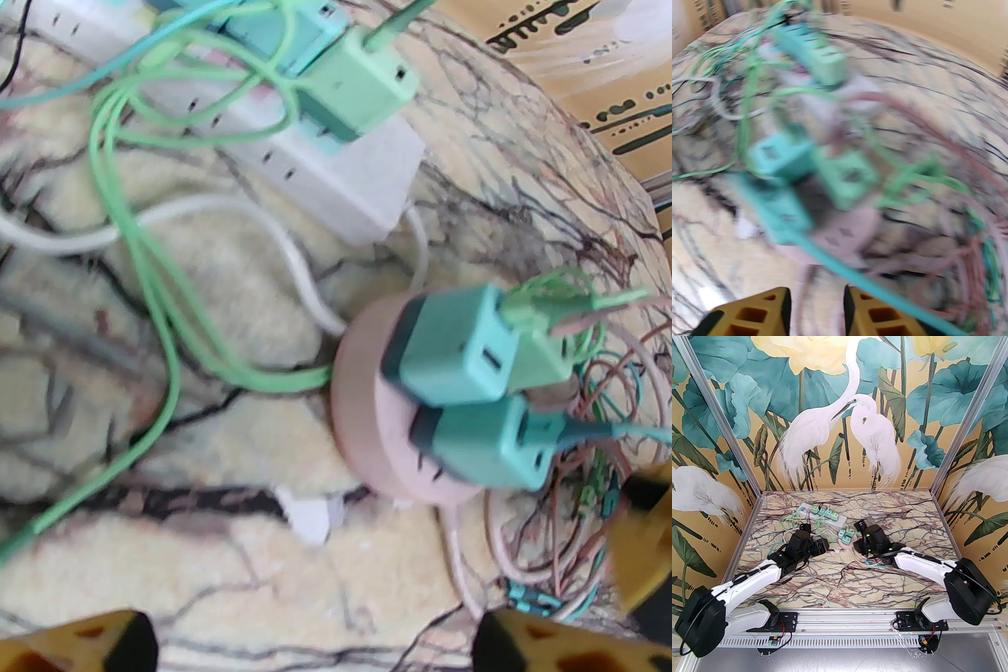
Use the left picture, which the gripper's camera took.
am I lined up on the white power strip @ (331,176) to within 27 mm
No
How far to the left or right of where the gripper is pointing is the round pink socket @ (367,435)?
30 mm to the right, roughly.
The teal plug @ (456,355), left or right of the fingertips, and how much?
My estimate is 57 mm to the right.
